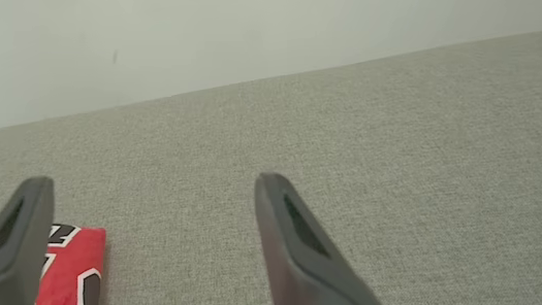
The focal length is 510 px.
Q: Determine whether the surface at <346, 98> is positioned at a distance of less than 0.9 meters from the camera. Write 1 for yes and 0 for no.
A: 1
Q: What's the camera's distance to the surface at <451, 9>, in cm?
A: I'd estimate 64.6 centimeters.
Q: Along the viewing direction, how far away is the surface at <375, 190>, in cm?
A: Around 29.3 centimeters.
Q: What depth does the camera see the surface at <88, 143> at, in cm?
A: Depth: 39.0 centimeters.
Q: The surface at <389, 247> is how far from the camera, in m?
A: Estimated at 0.254 meters.
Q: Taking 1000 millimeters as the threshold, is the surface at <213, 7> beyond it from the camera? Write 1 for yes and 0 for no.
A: 0
